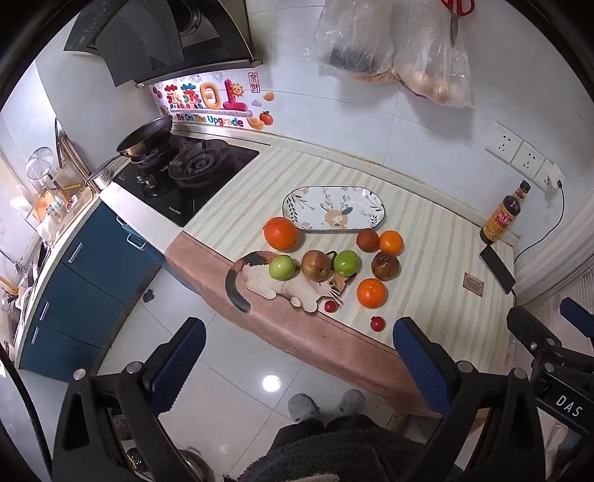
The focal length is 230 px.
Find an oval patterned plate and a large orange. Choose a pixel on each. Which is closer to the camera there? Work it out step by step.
Oval patterned plate: at (316, 208), depth ~ 62.6 cm
Large orange: at (372, 293), depth ~ 45.2 cm
Depths: 45.2 < 62.6
Answer: large orange
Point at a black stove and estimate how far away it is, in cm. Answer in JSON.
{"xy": [182, 173], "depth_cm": 72.8}
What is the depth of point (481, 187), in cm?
49.1
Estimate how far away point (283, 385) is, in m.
1.065
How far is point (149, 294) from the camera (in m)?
1.355
